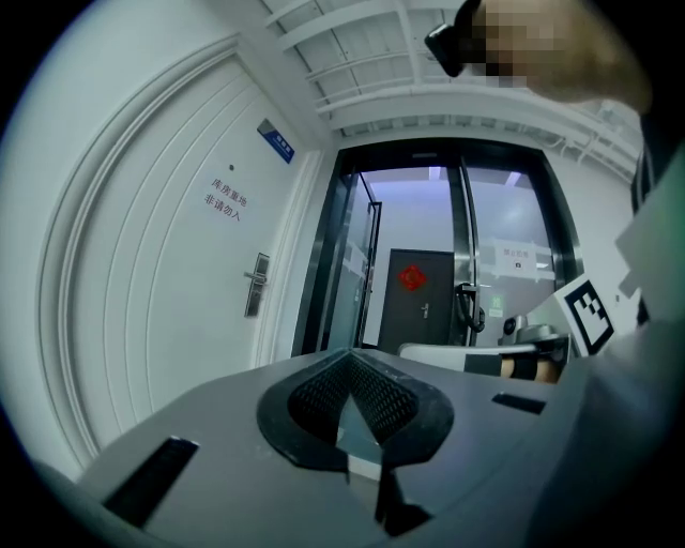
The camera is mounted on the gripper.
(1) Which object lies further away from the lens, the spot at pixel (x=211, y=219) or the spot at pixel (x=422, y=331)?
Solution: The spot at pixel (x=422, y=331).
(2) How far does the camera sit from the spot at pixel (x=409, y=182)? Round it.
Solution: 4.0m.
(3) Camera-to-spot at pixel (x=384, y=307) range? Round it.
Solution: 3.4m.
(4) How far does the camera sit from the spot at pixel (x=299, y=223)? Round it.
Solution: 1.0m.
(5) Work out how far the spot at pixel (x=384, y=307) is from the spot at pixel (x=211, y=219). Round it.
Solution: 3.4m.
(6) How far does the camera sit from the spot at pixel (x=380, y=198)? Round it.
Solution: 4.1m.
